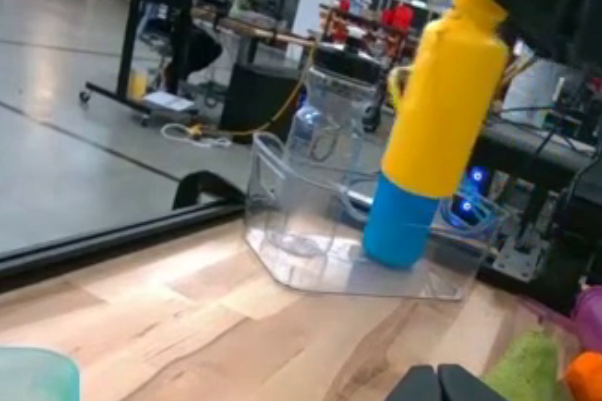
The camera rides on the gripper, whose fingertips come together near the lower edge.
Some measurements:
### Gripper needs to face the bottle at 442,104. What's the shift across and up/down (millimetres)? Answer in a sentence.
Jog 35mm to the right and 26mm up.

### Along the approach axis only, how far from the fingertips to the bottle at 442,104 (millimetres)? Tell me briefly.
Around 399mm to go.

